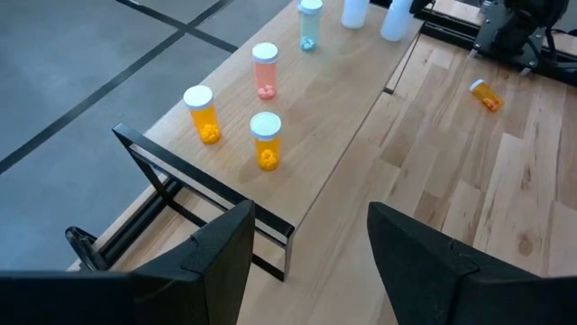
Operator: Left or right: where is the pink bottle near (265,51) relative to the jaws?
(A) right
(B) left
Robot: B
Operator: Estimate the distance between the camera and the white cap near (265,121).
(A) 10.2 cm
(B) 16.0 cm
(C) 25.2 cm
Robot: C
Operator: In gripper coordinates, how is the white bottle near (353,19) offset from the fingertips?
(A) right by 7.9 cm, up by 10.9 cm, forward by 36.6 cm
(B) left by 7.9 cm, up by 10.9 cm, forward by 36.6 cm
(C) left by 7.9 cm, down by 10.9 cm, forward by 36.6 cm
(D) right by 7.9 cm, down by 10.9 cm, forward by 36.6 cm
Robot: A
Operator: How much should the hand move up or down, in its own frame, to line up with the white cap near (265,121)?
Robot: Up by 0.4 cm.
Operator: In the wrist-mounted camera's frame, is an up or a down shift needed to point at the pink bottle near (265,51)?
(A) up
(B) down
Robot: A
Operator: For alignment with the white cap near (265,121), what lateral step should the arm take?
(A) right by 3.2 cm
(B) left by 3.2 cm
Robot: B
Operator: How far from the camera would you say the pink bottle near (265,51) is?
(A) 79.4 cm
(B) 49.1 cm
(C) 128.5 cm
(D) 30.3 cm
Robot: D
